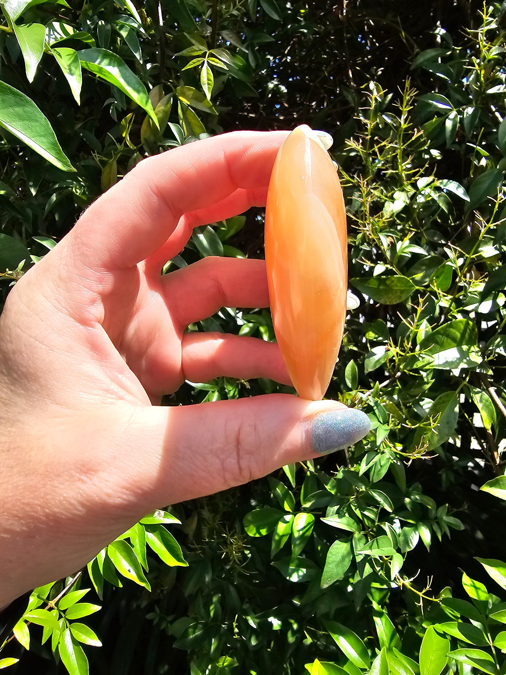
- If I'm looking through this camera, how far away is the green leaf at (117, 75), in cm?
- Roughly 20.1 cm.
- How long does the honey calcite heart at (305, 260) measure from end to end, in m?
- Somewhere around 0.080 m.
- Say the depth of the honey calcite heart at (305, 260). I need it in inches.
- Depth: 7.2 in.
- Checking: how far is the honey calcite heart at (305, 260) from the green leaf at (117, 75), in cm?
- 8.5 cm
